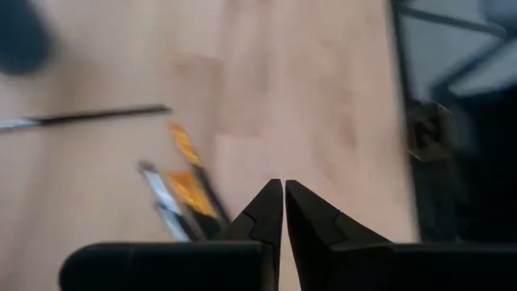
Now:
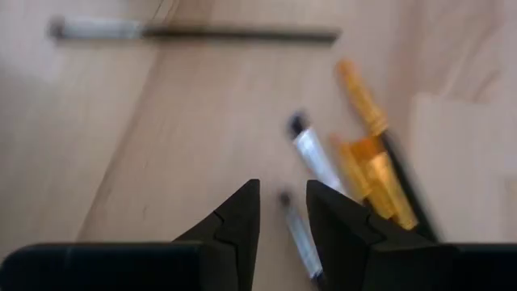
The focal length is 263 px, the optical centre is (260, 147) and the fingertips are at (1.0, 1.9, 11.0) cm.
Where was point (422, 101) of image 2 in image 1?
[225, 141]
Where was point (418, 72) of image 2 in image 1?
[223, 122]
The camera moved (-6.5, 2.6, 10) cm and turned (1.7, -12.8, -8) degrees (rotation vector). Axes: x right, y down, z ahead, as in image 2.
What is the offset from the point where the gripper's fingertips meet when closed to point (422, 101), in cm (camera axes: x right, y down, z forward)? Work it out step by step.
Match in image 1: (225, 141)
Lens distortion: small
Corrected for the turn = (225, 141) rotated by (-1.7, 12.8, 8) degrees = (284, 148)
Shift in x = 284 - 422 = -138 px
Pixels from centre = 284 - 260 = 24 px
Depth = (focal length * move right - pixels from centre * move ahead) / shift = (263 * (-6.5) - 24 * 10) / (-138) = (-1709.5 - 240) / (-138) = -1949.5 / (-138) = 14.1 cm
Right of the camera = (x - centre x) * depth / focal length = (422 - 260) * 14.1 / 263 = 8.7 cm
Down from the camera = (y - centre y) * depth / focal length = (101 - 147) * 14.1 / 263 = -2.5 cm
From the fingertips = (right, down, depth) - fingertips = (8.7, -2.5, 14.1) - (1.0, 1.9, 11.0) = (7.7, -4.4, 3.1) cm
Is that point where the fingertips would close? no
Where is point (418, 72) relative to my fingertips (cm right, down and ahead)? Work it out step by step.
Match in image 1: (223, 122)
Lens distortion: small
Corrected for the turn = (223, 122) rotated by (-1.7, 12.8, 8) degrees = (285, 129)
Shift in x = 285 - 418 = -133 px
Pixels from centre = 285 - 260 = 25 px
Depth = (focal length * move right - pixels from centre * move ahead) / shift = (263 * (-6.5) - 25 * 10) / (-133) = (-1709.5 - 250) / (-133) = -1959.5 / (-133) = 14.7 cm
Right of the camera ≈ 9.0 cm
Down from the camera ≈ -4.3 cm
From the fingertips = (right, down, depth) - fingertips = (9.0, -4.3, 14.7) - (1.0, 1.9, 11.0) = (8.0, -6.2, 3.7) cm
Is that point where the fingertips would close? no
